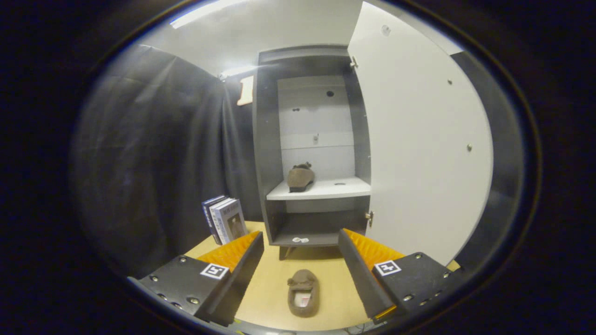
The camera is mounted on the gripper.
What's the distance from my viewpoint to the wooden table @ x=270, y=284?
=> 40.7 cm
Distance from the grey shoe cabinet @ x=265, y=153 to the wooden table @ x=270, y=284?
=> 55.6 cm
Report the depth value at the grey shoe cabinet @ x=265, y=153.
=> 51.9 cm
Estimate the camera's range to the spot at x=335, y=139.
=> 71.9 cm
